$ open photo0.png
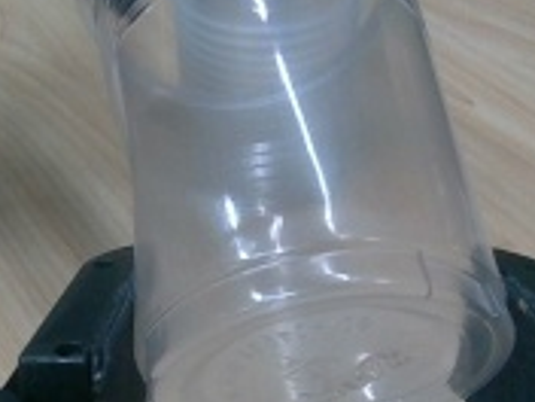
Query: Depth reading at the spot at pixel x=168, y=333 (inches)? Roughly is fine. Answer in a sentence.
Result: In this image, the depth of the spot at pixel x=168, y=333 is roughly 3 inches.
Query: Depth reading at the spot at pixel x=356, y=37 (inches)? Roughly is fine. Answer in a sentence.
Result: Relative to the camera, the spot at pixel x=356, y=37 sits at a depth of 3 inches.
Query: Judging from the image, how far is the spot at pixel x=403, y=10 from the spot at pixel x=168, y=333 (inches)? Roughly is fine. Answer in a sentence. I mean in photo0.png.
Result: Between the spot at pixel x=403, y=10 and the spot at pixel x=168, y=333, the distance is 2 inches.
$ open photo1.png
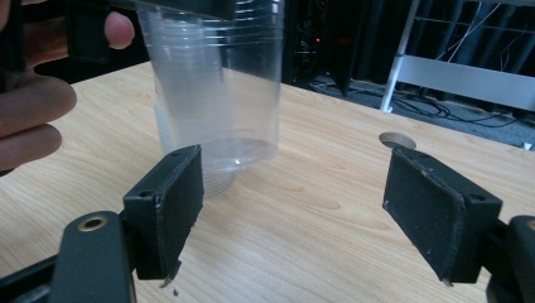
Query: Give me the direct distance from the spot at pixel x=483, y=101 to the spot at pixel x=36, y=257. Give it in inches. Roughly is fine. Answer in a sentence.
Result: Measured in 3D, the distance from the spot at pixel x=483, y=101 to the spot at pixel x=36, y=257 is 89 inches.
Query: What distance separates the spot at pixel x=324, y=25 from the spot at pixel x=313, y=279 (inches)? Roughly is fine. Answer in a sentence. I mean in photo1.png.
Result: The straight-line distance between the spot at pixel x=324, y=25 and the spot at pixel x=313, y=279 is 80 inches.
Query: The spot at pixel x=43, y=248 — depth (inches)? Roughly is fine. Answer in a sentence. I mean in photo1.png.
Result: From the look of it, the spot at pixel x=43, y=248 is 9 inches from the camera.
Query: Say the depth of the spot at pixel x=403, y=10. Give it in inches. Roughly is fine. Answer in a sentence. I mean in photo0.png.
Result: The camera depth at the spot at pixel x=403, y=10 is 4 inches.
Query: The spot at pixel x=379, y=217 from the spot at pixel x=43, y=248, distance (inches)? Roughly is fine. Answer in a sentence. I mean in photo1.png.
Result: Measured in 3D, the distance from the spot at pixel x=379, y=217 to the spot at pixel x=43, y=248 is 12 inches.
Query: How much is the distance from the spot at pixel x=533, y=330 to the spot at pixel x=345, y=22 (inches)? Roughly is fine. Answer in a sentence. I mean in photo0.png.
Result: The distance separating the spot at pixel x=533, y=330 and the spot at pixel x=345, y=22 is roughly 2 inches.
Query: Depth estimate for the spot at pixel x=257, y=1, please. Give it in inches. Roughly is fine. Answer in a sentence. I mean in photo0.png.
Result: The spot at pixel x=257, y=1 sits 3 inches from the camera.
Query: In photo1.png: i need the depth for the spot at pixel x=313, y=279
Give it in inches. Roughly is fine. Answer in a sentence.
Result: From the look of it, the spot at pixel x=313, y=279 is 8 inches from the camera.
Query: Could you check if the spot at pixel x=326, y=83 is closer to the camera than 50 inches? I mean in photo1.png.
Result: no
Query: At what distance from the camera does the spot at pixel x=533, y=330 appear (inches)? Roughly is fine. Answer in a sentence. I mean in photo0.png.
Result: The spot at pixel x=533, y=330 appears at a camera distance of 3 inches.
